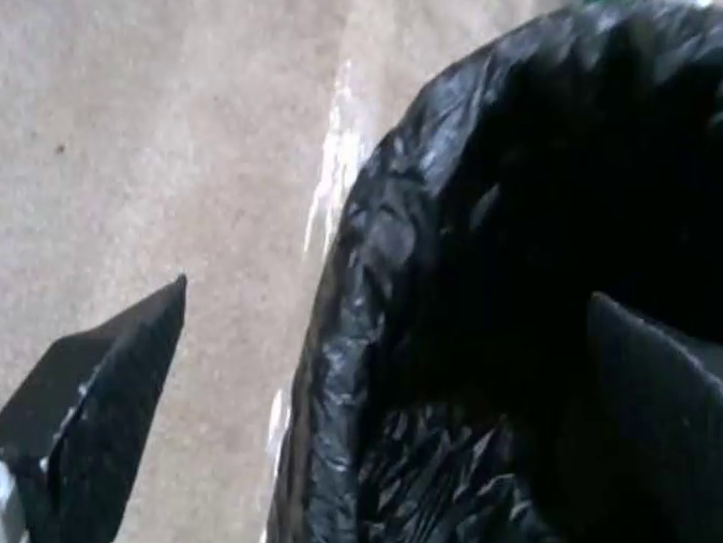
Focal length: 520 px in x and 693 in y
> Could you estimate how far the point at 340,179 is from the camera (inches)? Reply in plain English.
The point at 340,179 has a depth from the camera of 17.9 inches.
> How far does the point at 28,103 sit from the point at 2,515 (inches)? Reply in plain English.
The real-world distance between the point at 2,515 and the point at 28,103 is approximately 15.9 inches.
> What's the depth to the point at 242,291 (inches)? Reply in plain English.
In camera coordinates, the point at 242,291 has a depth of 15.6 inches.
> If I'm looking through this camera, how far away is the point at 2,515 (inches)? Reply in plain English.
The point at 2,515 lies at roughly 2.6 inches from the camera.
